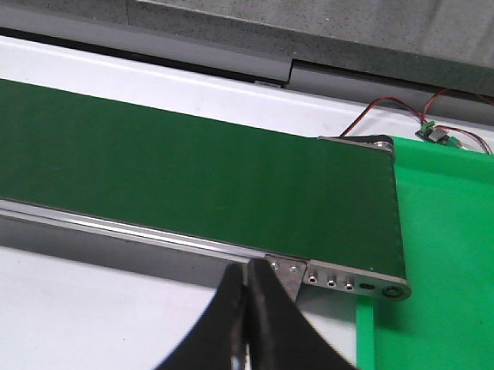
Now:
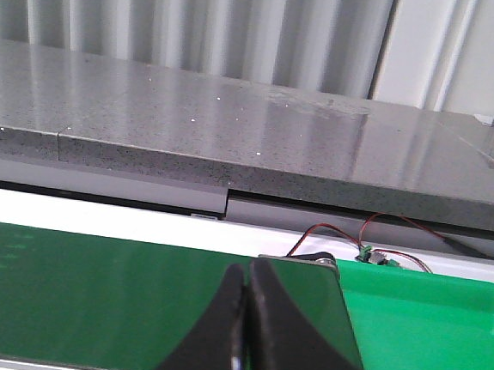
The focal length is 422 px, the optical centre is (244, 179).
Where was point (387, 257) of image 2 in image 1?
[449, 134]
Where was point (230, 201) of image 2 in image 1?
[294, 70]
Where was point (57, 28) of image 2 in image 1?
out of view
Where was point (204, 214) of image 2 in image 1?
[267, 81]
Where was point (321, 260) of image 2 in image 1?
[379, 143]
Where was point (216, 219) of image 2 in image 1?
[279, 87]
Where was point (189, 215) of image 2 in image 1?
[253, 83]
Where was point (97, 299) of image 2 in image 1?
[177, 173]
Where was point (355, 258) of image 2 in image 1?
[415, 134]
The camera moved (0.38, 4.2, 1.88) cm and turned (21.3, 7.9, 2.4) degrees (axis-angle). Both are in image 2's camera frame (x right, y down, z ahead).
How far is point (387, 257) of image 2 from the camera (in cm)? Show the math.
In image 1: (449, 134)
Lens distortion: small
With the camera's turn undone = (449, 134) rotated by (-21.3, -7.9, -2.4) degrees = (386, 285)
Parallax in y = 285 - 257 = 28 px
Pixels from centre = 285 - 179 = 106 px
Depth = (focal length · move down - pixels from centre · move ahead) / parallax = (422 · 4.2 - 106 · 1.88) / 28 = (1772.4 - 199.28) / 28 = 1573.12 / 28 = 56.2 cm
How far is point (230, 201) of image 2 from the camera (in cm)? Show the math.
In image 1: (294, 70)
Lens distortion: small
With the camera's turn undone = (294, 70) rotated by (-21.3, -7.9, -2.4) degrees = (233, 229)
Parallax in y = 229 - 201 = 28 px
Pixels from centre = 229 - 179 = 50 px
Depth = (focal length · move down - pixels from centre · move ahead) / parallax = (422 · 4.2 - 50 · 1.88) / 28 = (1772.4 - 94) / 28 = 1678.4 / 28 = 59.9 cm
